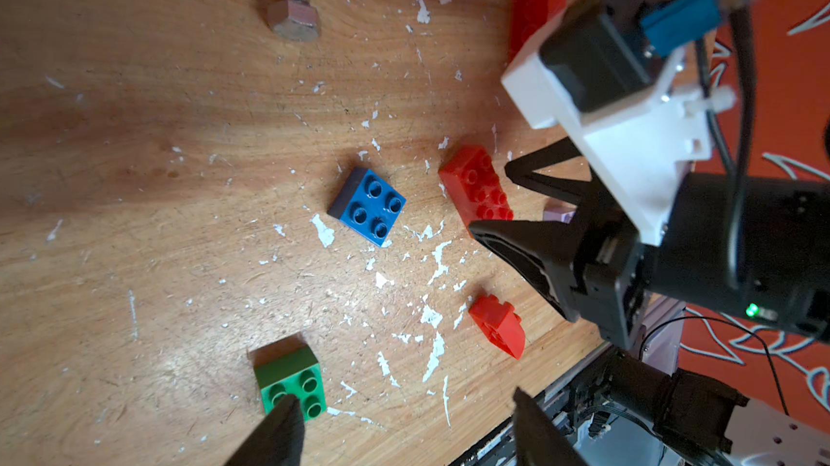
Input: Quick check: is the green brick near (290, 380) within 0.063 m of the fingertips on the gripper, as the crow flies?
(a) No
(b) Yes
Output: (a)
Input: Does the gripper's current heading miss the blue brick near (369, 206) by a distance exceeding 0.009 m?
(a) No
(b) Yes
Output: (b)
